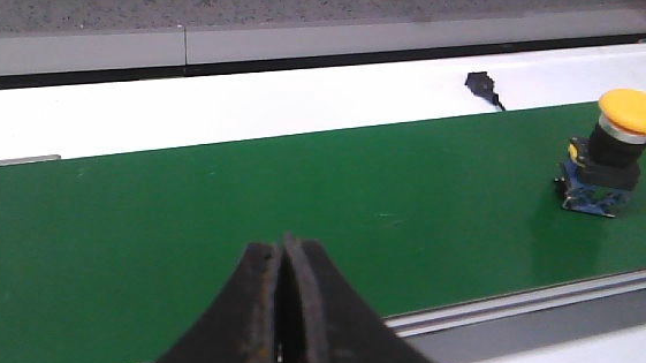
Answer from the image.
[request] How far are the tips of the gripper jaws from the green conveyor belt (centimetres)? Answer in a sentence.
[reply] The gap from the gripper tips to the green conveyor belt is around 22.3 centimeters.
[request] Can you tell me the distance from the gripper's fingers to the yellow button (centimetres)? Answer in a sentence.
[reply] Measured at the fingertips, my distance to the yellow button is 30.9 centimeters.
